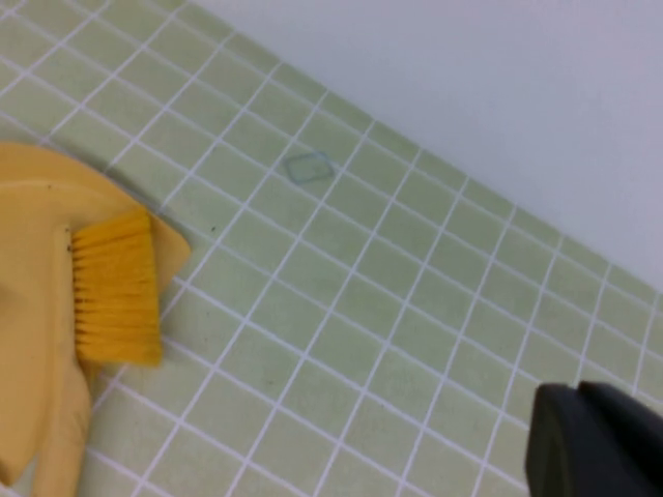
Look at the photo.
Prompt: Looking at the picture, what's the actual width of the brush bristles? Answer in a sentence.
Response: The breadth of the brush bristles is about 55 mm.

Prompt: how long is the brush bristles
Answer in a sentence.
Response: In real life, the brush bristles is about 106 mm long.

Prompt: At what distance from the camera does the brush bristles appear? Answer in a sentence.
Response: Seen from the camera, the brush bristles lies at a depth of 426 mm.

